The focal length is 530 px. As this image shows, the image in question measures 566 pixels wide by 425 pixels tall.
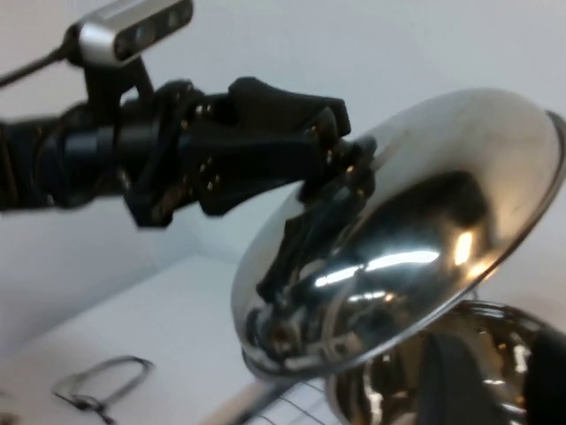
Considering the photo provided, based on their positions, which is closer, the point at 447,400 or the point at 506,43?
the point at 447,400

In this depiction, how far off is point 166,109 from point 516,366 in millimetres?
458

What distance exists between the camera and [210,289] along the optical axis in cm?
108.4

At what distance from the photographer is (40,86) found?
1.00 m

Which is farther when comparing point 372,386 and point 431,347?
point 372,386

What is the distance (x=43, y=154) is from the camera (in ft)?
1.06

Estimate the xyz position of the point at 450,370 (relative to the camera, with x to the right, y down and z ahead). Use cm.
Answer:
(3.0, 2.6, 9.5)

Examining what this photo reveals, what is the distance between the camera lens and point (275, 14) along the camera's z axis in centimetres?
80.7

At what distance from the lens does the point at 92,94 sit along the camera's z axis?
0.31 m

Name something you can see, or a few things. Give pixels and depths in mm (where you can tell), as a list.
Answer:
- open pot (506, 351): 569 mm
- lid (416, 231)

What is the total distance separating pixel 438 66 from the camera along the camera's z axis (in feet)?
2.08

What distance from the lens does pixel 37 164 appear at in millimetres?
327

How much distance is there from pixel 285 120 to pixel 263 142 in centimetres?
3.1

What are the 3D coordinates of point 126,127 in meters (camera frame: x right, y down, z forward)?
(-0.086, -0.054, 0.300)

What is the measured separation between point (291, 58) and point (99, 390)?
1.925 ft

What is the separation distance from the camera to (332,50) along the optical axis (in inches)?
29.69

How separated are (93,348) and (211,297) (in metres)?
0.23

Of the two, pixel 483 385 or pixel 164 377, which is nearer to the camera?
pixel 483 385
